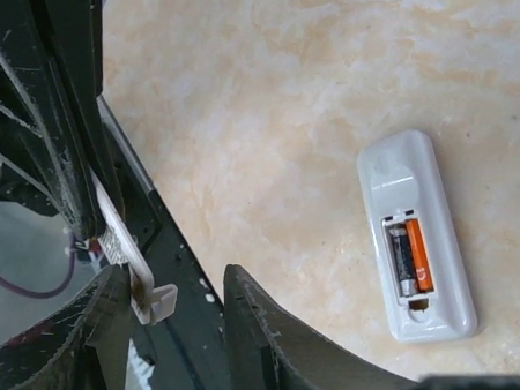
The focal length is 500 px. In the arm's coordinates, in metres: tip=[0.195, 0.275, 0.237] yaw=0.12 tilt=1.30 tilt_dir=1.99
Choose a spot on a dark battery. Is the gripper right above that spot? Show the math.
Dark battery: at (402, 259)
Where the gripper would land: (438, 314)
Gap right in the image ≈ -0.017 m
Gap up in the image ≈ 0.034 m
Image right, in the arm's axes = (cos(yaw), sin(yaw)) = (cos(0.12), sin(0.12)) = (0.993, 0.120)
Image up, in the arm's axes = (-sin(yaw), cos(yaw)) = (-0.120, 0.993)
Move = gap right × image right + gap up × image up = -0.017 × (0.993, 0.120) + 0.034 × (-0.120, 0.993) = (-0.021, 0.032) m
Target = tip + move = (0.195, 0.275) + (-0.021, 0.032) = (0.174, 0.307) m
Distance to move = √((-0.021)² + 0.032²) = 0.038 m
Lined up (within 0.02 m)? 0.038 ≥ 0.02, so no
